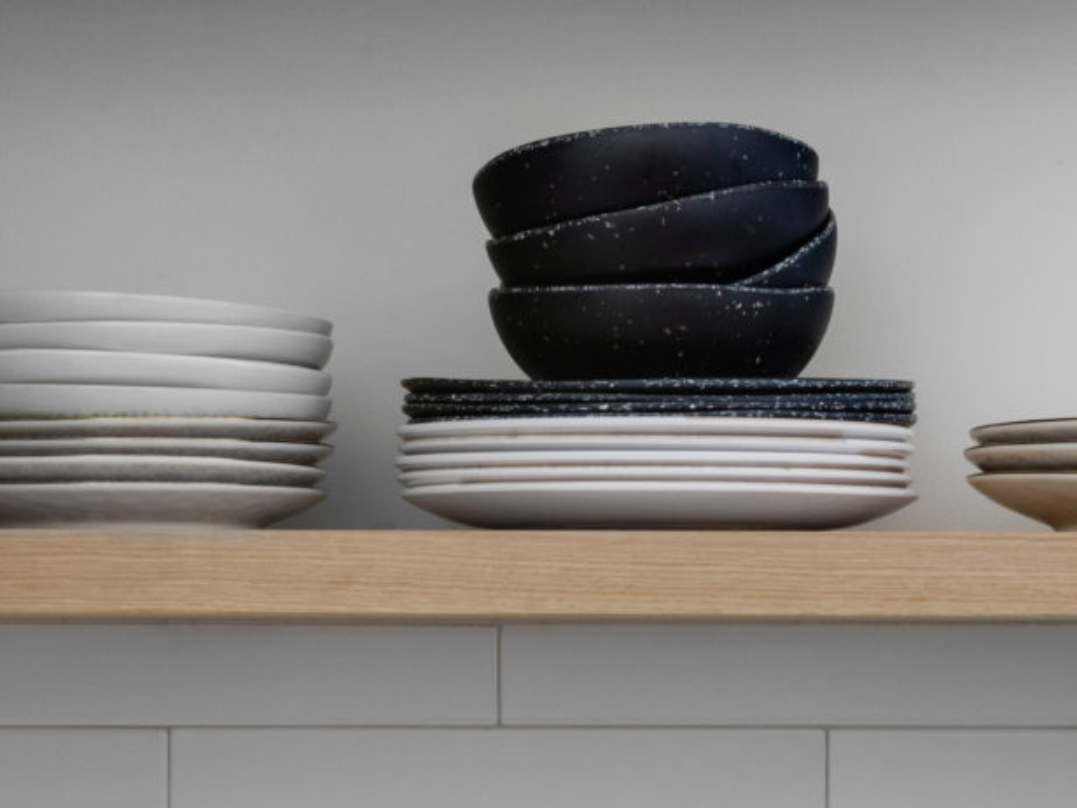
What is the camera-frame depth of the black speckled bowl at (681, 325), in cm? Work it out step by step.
Edge pixels: (494, 327), (830, 321)
Actual size parallel to the image plane ≈ 18.1 cm
Size in pixels = √((830 - 494)² + (327 - 321)²) = 336 px
Focal length ≈ 3180 px
Depth = focal length · actual size / size in pixels = 3180 · 18.1 / 336 = 171.3 cm
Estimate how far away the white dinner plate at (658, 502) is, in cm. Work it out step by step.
Edge pixels: (414, 505), (902, 508)
Actual size parallel to the image plane ≈ 26.0 cm
Size in pixels = √((902 - 414)² + (508 - 505)²) = 488 px
Depth = focal length · actual size / size in pixels = 3180 · 26.0 / 488 = 169.4 cm
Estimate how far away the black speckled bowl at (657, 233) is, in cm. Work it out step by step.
Edge pixels: (498, 278), (829, 213)
Actual size parallel to the image plane ≈ 18.2 cm
Size in pixels = √((829 - 498)² + (278 - 213)²) = 337 px
Depth = focal length · actual size / size in pixels = 3180 · 18.2 / 337 = 171.7 cm
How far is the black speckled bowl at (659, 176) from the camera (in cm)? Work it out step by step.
Edge pixels: (476, 204), (806, 145)
Actual size parallel to the image plane ≈ 18.1 cm
Size in pixels = √((806 - 476)² + (204 - 145)²) = 335 px
Depth = focal length · actual size / size in pixels = 3180 · 18.1 / 335 = 171.8 cm
